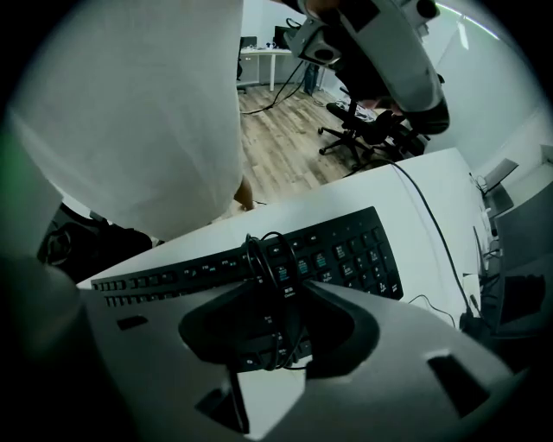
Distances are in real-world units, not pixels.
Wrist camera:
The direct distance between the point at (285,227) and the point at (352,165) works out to 1453 mm.
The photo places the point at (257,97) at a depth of 1749 mm.
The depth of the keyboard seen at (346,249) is 131 mm.
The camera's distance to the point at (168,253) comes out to 147 mm.
